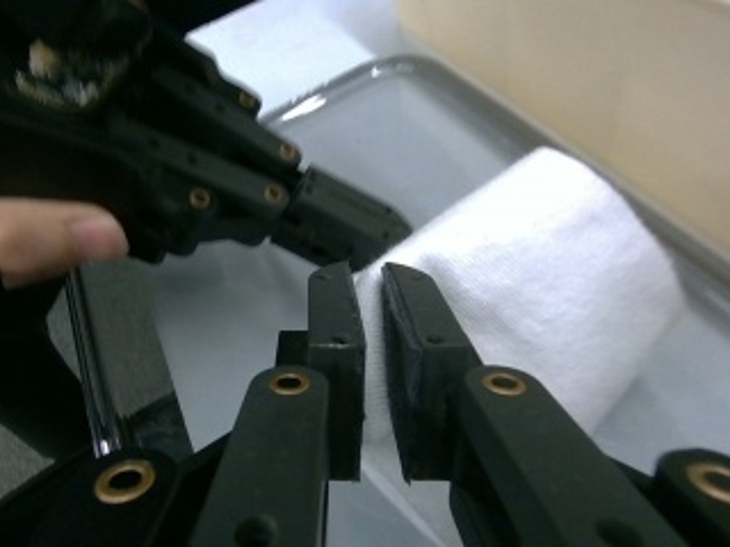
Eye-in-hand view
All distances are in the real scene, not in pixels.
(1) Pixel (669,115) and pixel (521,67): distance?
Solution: 2.5 inches
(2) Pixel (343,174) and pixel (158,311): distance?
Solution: 3.9 inches
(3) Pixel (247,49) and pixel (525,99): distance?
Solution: 7.1 inches
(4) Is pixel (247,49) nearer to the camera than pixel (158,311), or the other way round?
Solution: pixel (158,311)
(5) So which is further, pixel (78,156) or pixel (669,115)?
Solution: pixel (669,115)
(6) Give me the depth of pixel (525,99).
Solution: 8.3 inches
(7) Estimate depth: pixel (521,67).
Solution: 7.9 inches
